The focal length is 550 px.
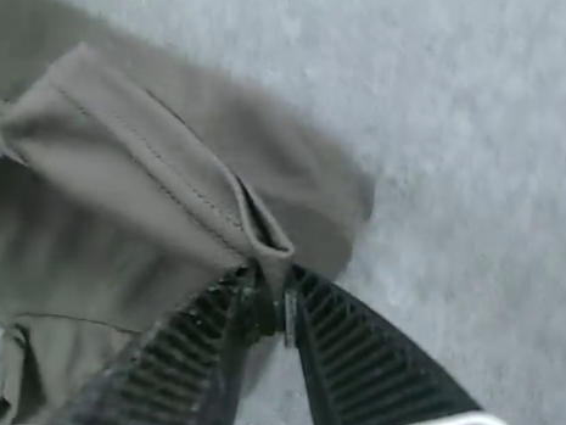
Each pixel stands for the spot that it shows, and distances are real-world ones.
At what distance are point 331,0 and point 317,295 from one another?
0.252 meters

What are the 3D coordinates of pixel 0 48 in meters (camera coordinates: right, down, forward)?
(-0.138, -0.081, 0.276)

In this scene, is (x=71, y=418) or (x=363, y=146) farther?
(x=363, y=146)

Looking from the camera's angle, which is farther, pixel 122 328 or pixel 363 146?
pixel 363 146

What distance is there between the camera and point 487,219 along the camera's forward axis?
338 millimetres

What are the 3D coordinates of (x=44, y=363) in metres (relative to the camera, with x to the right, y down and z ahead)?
(-0.111, 0.070, 0.272)

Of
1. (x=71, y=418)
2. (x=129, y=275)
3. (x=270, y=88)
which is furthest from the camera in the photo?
(x=270, y=88)

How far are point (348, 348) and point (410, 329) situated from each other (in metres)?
0.245

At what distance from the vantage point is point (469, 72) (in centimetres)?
33.6

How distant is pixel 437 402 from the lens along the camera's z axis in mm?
87

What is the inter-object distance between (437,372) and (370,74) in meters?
0.260

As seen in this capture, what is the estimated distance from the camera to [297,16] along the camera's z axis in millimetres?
321

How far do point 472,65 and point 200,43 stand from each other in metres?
0.168

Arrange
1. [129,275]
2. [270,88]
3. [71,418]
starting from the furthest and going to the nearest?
[270,88], [129,275], [71,418]

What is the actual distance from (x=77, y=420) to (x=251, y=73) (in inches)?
10.20

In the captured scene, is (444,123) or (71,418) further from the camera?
(444,123)

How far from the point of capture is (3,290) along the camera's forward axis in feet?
0.895

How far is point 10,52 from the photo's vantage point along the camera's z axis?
0.907 ft

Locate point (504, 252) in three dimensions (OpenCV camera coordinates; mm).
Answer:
(137, 25, 339)

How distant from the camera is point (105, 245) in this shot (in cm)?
27.3

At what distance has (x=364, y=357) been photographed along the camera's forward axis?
97mm

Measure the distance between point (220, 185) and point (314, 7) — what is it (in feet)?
0.673

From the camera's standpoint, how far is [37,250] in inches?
10.74
